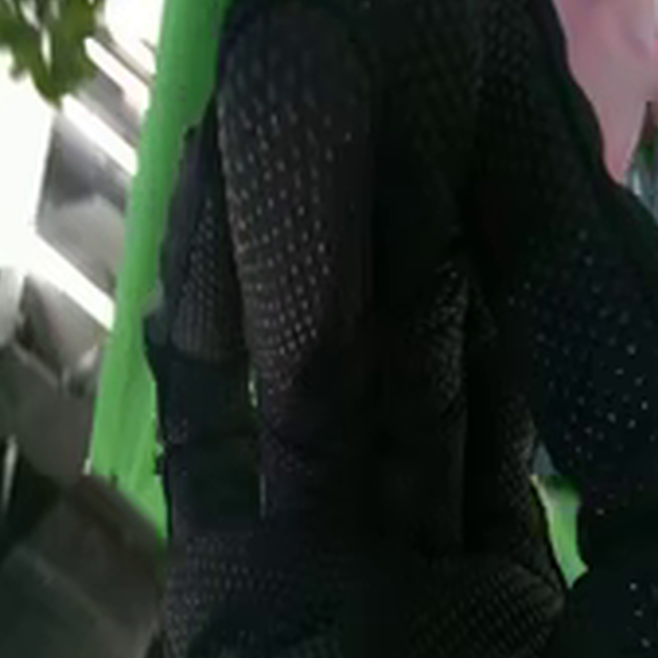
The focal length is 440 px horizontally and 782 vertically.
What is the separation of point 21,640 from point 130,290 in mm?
1264

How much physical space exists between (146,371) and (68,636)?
46.32 inches

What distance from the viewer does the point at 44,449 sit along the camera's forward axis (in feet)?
8.34

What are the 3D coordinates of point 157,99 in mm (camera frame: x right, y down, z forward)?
(-475, -360, 1222)

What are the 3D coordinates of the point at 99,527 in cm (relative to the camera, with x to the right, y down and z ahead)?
(-122.9, 59.6, 243.4)

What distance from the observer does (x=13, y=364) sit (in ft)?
9.05

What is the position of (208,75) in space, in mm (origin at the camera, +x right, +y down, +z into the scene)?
(-335, -397, 1216)

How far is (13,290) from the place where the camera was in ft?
9.49

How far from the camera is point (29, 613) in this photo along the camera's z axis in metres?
2.03

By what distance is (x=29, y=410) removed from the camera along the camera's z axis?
2.63 m

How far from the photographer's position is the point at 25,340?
9.639 ft

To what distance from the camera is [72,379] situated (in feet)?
9.62

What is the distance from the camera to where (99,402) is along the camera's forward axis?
4.553 ft

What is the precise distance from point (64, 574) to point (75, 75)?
1.40 meters

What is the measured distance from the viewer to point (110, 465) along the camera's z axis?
4.673ft
